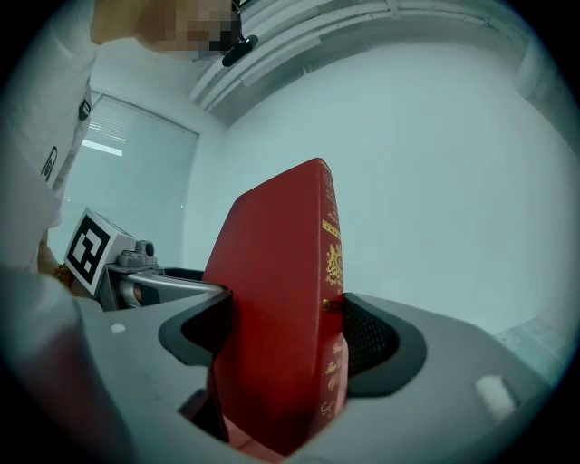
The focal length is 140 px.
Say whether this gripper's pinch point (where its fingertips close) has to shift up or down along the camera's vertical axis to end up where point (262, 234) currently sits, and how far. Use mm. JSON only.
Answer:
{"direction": "up", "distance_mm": 49}

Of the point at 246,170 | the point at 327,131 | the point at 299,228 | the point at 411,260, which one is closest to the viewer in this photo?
the point at 299,228

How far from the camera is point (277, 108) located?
36.13 inches

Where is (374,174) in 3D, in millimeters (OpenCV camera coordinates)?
(393, -246, 528)

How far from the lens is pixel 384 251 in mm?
485

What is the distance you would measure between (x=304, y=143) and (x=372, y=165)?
0.43 meters

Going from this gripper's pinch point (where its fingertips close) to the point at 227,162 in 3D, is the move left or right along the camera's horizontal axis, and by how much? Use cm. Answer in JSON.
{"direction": "left", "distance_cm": 56.4}

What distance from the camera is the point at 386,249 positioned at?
1.580 ft

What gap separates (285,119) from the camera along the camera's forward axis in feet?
2.80

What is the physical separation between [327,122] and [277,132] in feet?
1.25

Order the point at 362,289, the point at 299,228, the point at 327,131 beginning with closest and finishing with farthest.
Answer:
1. the point at 299,228
2. the point at 362,289
3. the point at 327,131

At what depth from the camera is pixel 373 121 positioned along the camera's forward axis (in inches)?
20.62

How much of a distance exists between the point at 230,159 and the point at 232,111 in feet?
2.82

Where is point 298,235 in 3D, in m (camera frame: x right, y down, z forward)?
(0.008, 0.004, 0.098)

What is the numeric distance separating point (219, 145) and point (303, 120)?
97.4 cm

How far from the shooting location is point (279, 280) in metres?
0.09

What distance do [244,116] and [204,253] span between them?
4.776ft

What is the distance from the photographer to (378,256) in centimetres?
49.8

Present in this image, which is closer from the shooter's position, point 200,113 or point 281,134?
point 281,134

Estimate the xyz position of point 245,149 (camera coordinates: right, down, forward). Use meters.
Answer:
(-0.365, -0.701, 1.068)

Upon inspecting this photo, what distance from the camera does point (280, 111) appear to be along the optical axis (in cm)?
89.4

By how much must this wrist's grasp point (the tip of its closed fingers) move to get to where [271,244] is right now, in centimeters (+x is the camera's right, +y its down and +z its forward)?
(-0.5, -4.1, 0.0)

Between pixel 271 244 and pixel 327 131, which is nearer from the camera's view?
pixel 271 244

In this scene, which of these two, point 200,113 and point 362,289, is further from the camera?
point 200,113

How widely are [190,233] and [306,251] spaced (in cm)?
123.8

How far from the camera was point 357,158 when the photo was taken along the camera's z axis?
57.4cm

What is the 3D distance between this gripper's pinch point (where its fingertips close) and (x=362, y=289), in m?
0.56
